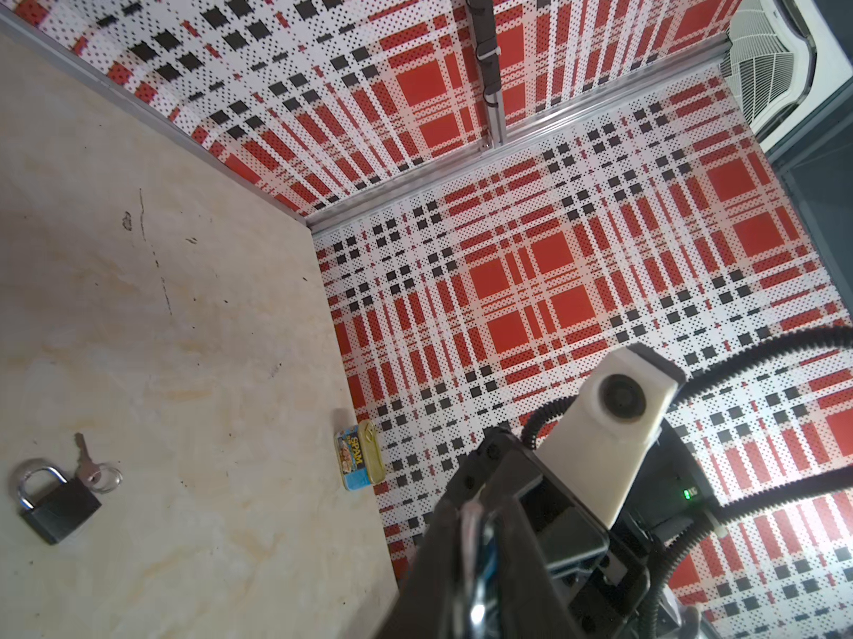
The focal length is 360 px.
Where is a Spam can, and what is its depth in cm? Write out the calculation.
Position in the image: (359, 456)
Edge pixels: (338, 459), (380, 451)
Apparent size = √((380 − 338)² + (459 − 451)²) = 43 px
Real size ≈ 6.9 cm
Depth = focal length × real size ÷ apparent size = 360 × 6.9 ÷ 43 = 57.8 cm
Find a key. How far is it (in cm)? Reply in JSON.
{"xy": [89, 471], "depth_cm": 28.4}
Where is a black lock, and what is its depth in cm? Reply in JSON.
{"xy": [68, 504], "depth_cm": 25.8}
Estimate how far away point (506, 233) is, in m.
0.776
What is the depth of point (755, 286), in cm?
68.4
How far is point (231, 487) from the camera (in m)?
0.398
